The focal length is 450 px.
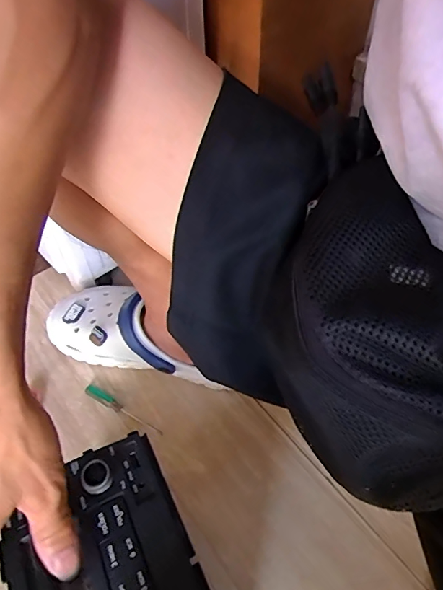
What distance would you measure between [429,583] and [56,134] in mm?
518

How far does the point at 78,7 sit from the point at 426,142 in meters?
0.181

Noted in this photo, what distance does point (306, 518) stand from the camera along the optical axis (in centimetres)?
49.1

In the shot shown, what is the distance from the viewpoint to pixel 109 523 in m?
0.316

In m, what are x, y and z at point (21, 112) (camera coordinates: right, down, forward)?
(-0.099, -0.090, 0.222)

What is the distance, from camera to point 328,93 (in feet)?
1.118

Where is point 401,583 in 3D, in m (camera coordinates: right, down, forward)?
(0.178, 0.286, 0.447)

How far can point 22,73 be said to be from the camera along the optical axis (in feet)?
0.713

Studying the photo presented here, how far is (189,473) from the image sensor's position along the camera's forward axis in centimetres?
51.3

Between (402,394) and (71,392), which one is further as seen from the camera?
(71,392)

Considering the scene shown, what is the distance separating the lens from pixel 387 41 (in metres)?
0.223

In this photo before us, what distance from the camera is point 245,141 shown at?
1.044 ft

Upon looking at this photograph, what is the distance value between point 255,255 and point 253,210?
3.3 cm

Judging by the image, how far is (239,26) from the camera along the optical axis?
1.649ft

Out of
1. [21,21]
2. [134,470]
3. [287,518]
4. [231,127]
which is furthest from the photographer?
[287,518]

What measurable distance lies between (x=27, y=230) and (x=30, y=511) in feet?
0.539

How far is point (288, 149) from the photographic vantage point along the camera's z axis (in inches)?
12.94

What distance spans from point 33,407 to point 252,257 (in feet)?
0.586

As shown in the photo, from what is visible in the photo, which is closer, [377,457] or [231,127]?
[377,457]

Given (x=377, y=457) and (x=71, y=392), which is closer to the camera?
(x=377, y=457)

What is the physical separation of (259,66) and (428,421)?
0.437 metres

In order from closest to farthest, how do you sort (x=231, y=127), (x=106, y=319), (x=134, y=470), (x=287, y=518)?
(x=231, y=127) → (x=134, y=470) → (x=287, y=518) → (x=106, y=319)

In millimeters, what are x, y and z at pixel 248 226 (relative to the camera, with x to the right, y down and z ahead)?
(20, -50, 331)
